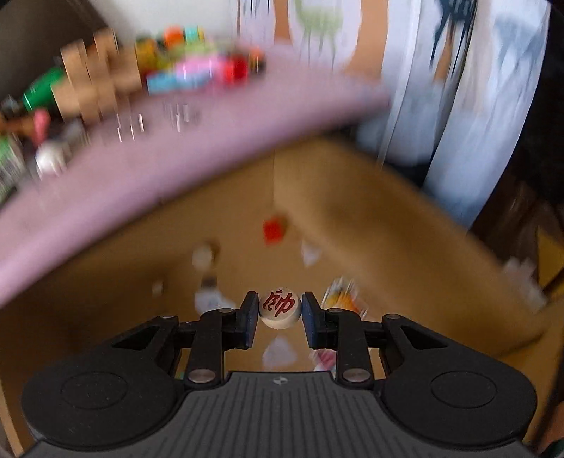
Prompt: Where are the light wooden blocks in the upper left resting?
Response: They are on the pale tabletop, next to other small colorful items.

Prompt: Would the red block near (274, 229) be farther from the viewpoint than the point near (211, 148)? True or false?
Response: True

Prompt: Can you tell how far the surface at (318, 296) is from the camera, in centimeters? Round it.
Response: 29 centimetres

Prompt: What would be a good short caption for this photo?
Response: Gripper holding a small round piece over an open drawer

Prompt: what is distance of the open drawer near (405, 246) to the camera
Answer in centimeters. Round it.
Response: 21 centimetres

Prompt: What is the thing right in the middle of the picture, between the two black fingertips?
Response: a small round white piece with red markings

